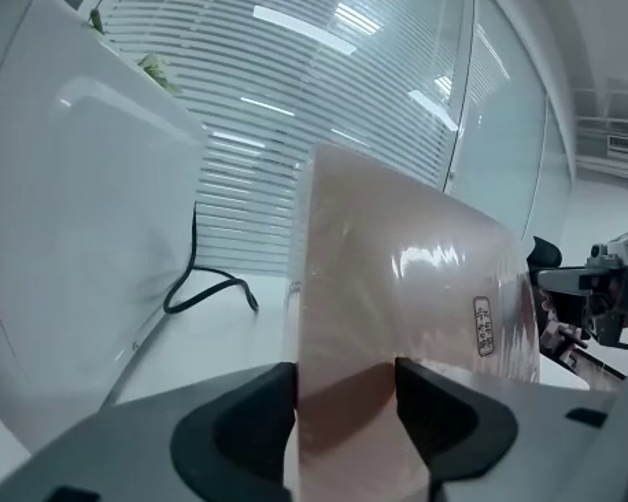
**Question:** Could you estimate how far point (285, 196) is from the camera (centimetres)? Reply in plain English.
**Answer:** It's roughly 47.3 centimetres from the lens.

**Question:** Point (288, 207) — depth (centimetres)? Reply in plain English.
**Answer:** It's roughly 48.3 centimetres from the lens.

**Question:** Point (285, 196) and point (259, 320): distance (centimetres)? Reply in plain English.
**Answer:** Roughly 28.5 centimetres.

